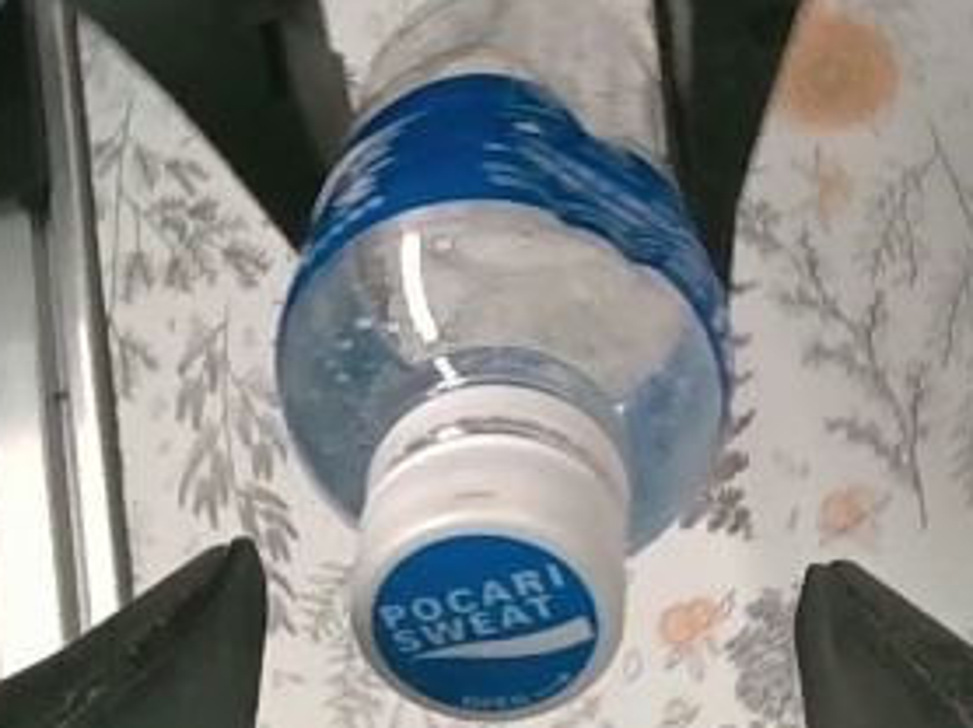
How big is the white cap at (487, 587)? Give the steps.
True size ≈ 3.8 cm
Edge pixels: (479, 717), (501, 385)
Apparent size = √((501 - 479)² + (717 - 385)²) = 333 px
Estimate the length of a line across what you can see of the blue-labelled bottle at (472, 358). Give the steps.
True size ≈ 6.1 cm
Edge pixels: (289, 416), (720, 282)
Apparent size = √((720 - 289)² + (416 - 282)²) = 451 px
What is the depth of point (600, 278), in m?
0.173
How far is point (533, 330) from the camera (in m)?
0.171
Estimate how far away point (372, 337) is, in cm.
17.4
